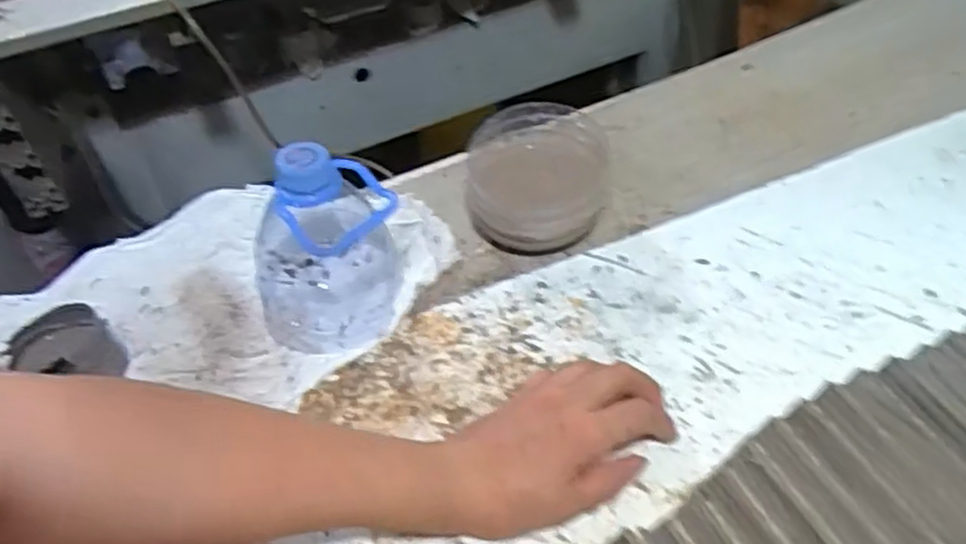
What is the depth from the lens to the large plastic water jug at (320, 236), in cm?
50.7
